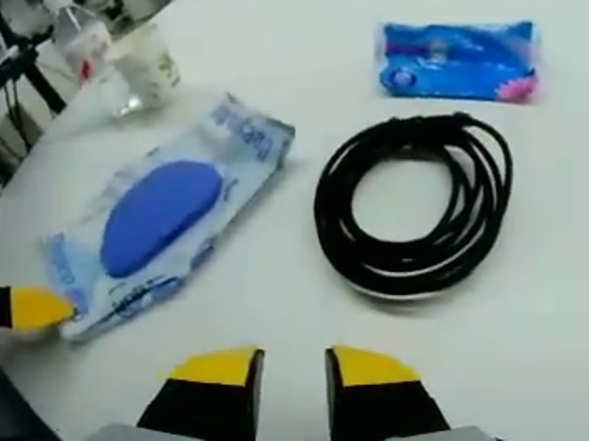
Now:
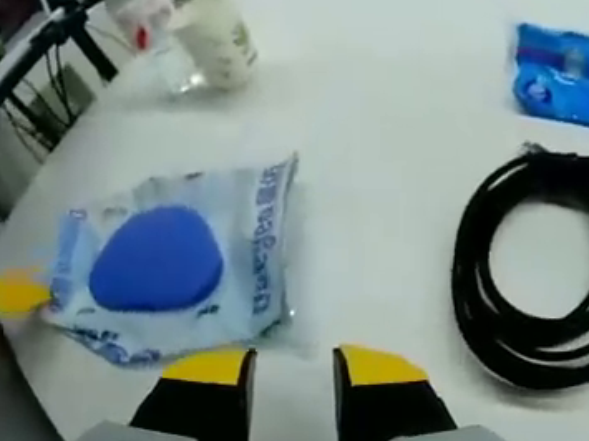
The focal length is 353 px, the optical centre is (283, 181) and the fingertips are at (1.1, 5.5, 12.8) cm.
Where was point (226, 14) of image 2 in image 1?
[154, 45]
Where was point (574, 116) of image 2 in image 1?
[437, 92]
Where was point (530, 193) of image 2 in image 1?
[387, 153]
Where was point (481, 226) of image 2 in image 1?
[340, 183]
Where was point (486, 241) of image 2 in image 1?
[349, 193]
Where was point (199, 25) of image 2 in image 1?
[132, 56]
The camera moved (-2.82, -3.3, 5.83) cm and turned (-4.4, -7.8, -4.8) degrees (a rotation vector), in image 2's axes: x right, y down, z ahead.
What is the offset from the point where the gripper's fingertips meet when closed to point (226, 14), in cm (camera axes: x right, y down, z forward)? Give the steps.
In image 1: (154, 45)
Lens distortion: too large to triangulate
Estimated depth ≈ 26.7 cm
Right of the camera ≈ -4.8 cm
Down from the camera ≈ -13.9 cm
From the fingertips = (right, down, depth) - fingertips = (-4.8, -13.9, 26.7) - (1.1, 5.5, 12.8) = (-5.9, -19.4, 13.9) cm
Is that point where the fingertips would close? no
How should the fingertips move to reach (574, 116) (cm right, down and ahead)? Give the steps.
In image 1: (437, 92)
Lens distortion: too large to triangulate
Estimated depth ≈ 16.0 cm
Right of the camera ≈ 18.0 cm
Down from the camera ≈ -4.0 cm
From the fingertips = (right, down, depth) - fingertips = (18.0, -4.0, 16.0) - (1.1, 5.5, 12.8) = (16.9, -9.5, 3.2) cm
Is that point where the fingertips would close? no
